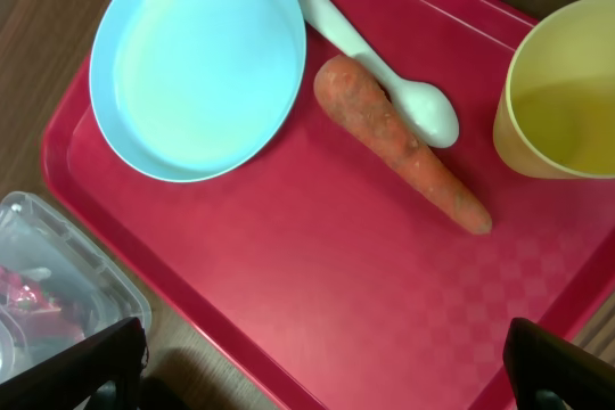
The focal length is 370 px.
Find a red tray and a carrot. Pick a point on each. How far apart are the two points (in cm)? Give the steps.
Red tray: at (352, 300), depth ~ 25.8 cm
Carrot: at (354, 103), depth ~ 22.6 cm
Offset in the image plane ~ 12.9 cm
Depth offset = 25.8 - 22.6 = 3.2 cm
Total distance = sqrt(offset in the image plane**2 + depth offset**2) = sqrt(12.9**2 + 3.2**2) = 13.3 cm
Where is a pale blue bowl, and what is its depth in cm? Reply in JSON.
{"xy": [197, 62], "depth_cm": 29.5}
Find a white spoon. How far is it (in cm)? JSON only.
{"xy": [423, 106], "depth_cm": 24.0}
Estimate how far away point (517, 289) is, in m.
0.233
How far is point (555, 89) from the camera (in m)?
0.221
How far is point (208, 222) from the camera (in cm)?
28.9
